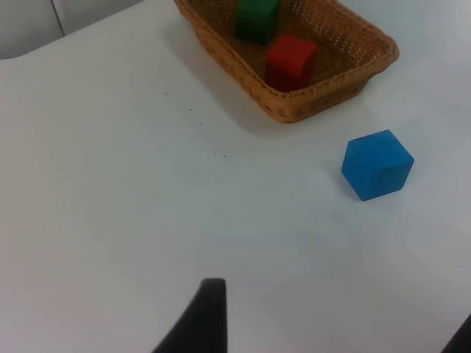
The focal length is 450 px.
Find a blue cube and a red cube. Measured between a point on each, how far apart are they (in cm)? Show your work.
Blue cube: pixel (377, 165), depth ~ 46.3 cm
Red cube: pixel (291, 62), depth ~ 55.6 cm
Gap in the image plane ~ 15.2 cm
Depth gap = 55.6 - 46.3 = 9.3 cm
Total distance = sqrt(gap in the image plane**2 + depth gap**2) = sqrt(15.2**2 + 9.3**2) = 17.8 cm
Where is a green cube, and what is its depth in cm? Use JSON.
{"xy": [256, 18], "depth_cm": 63.2}
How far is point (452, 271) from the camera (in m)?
0.44
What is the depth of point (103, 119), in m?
0.58
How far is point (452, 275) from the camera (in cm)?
43.6
